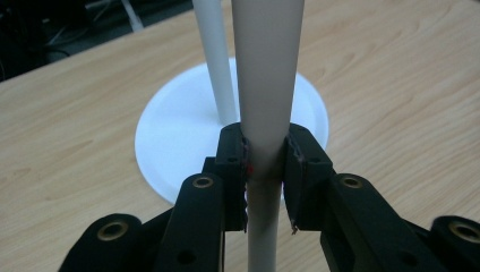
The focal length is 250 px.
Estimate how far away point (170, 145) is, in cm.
26.3
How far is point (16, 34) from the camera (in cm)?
119.0
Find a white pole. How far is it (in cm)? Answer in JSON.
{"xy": [208, 14], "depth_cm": 16.8}
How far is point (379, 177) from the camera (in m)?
0.229
